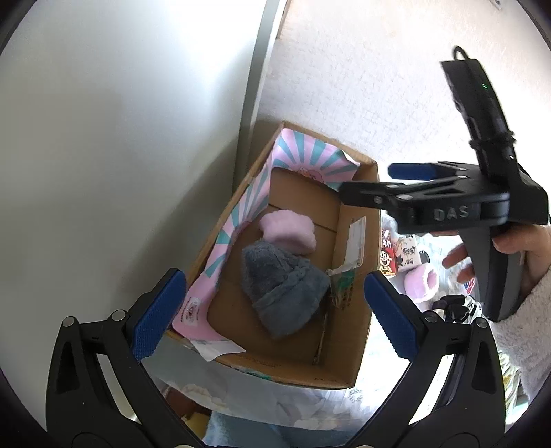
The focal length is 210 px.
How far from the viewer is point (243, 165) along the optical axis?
0.350m

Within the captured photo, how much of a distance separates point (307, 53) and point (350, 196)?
0.744 ft

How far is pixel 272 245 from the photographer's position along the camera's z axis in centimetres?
25.3

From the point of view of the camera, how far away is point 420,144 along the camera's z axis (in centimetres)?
25.0

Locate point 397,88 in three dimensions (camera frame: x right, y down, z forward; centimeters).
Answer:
(16.4, -17.2, 21.1)

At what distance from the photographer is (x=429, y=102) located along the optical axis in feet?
0.662

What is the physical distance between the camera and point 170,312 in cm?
8.3

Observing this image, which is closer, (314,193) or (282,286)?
(282,286)

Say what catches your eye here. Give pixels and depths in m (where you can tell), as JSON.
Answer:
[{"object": "open cardboard box", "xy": [344, 377]}, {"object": "grey fluffy slipper", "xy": [284, 293], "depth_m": 0.224}, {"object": "pink fluffy slipper", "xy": [288, 232], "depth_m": 0.298}, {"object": "light patterned cloth", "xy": [276, 403]}]

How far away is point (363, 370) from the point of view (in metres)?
0.227

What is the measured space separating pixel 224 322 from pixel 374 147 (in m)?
0.324

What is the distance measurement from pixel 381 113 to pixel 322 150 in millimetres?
112

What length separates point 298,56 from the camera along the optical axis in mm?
230

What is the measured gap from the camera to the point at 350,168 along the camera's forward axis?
1.068ft

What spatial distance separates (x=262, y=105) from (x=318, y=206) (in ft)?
0.639

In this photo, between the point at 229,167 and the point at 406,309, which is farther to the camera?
the point at 229,167

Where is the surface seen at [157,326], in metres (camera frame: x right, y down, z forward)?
(-0.049, 0.046, 0.071)

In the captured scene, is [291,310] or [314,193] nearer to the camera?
[291,310]
